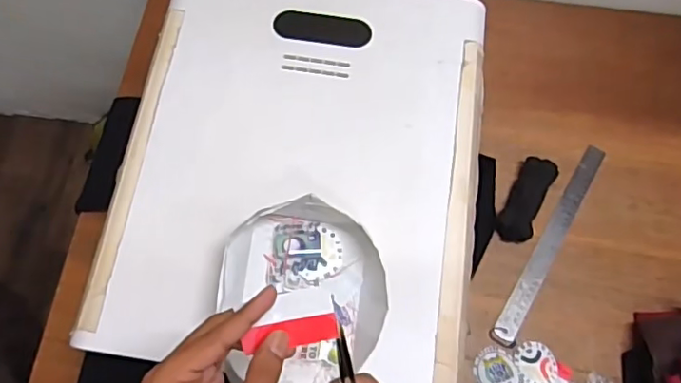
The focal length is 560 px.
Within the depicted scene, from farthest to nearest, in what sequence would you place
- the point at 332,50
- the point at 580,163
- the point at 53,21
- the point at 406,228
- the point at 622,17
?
1. the point at 53,21
2. the point at 622,17
3. the point at 580,163
4. the point at 332,50
5. the point at 406,228

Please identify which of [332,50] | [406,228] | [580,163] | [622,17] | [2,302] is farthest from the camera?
[2,302]

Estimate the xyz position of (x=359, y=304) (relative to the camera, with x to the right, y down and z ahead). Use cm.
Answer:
(1.9, 11.7, 58.6)

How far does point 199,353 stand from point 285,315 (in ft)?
0.20

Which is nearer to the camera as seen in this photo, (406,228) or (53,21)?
(406,228)

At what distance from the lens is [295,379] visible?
54.9 cm

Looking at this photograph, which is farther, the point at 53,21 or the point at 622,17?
the point at 53,21

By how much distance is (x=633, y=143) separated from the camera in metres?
0.87

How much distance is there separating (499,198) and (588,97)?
0.769ft

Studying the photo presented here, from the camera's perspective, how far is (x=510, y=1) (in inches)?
36.24

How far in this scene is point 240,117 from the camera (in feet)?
2.17

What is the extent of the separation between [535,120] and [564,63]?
0.349 ft

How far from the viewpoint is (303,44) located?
70.1 centimetres

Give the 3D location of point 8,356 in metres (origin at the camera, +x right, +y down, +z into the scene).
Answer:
(-0.650, 0.324, 1.067)

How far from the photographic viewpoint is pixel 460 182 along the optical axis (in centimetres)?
64.6

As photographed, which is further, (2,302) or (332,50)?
(2,302)

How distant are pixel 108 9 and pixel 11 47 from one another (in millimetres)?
310

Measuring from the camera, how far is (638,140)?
2.878 ft

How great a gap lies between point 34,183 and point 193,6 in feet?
4.03

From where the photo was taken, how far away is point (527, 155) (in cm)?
86.5

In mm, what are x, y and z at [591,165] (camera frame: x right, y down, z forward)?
(365, -38, 849)

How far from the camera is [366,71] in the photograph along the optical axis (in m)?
0.69

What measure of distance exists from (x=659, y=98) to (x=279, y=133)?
0.64 meters
